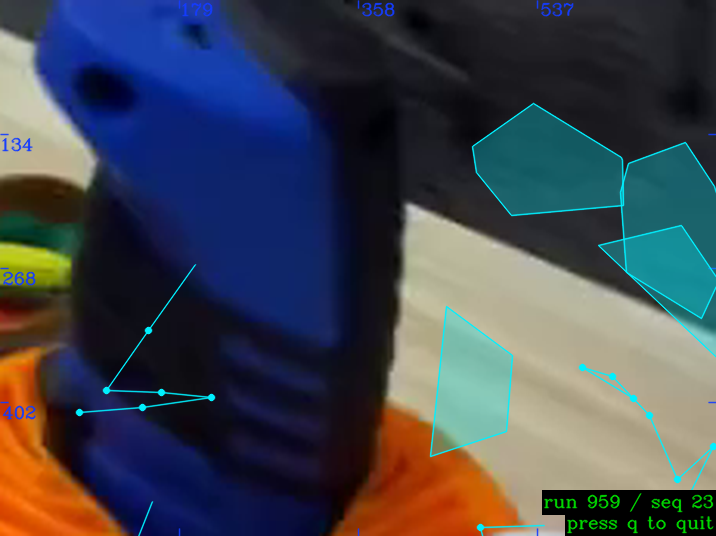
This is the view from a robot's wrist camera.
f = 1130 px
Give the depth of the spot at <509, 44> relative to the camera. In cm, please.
249.3
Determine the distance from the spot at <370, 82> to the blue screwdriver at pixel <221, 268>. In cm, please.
3.2
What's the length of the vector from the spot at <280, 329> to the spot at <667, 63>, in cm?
241.4
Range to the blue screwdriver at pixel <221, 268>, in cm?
15.7
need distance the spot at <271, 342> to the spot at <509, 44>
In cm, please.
240.5
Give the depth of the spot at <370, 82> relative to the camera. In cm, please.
15.3
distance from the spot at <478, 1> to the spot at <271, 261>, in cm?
253.7
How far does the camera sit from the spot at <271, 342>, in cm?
15.9
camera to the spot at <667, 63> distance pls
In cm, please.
244.7
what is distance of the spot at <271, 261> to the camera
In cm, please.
15.5
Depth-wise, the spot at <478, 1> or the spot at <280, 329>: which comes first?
spot at <280, 329>
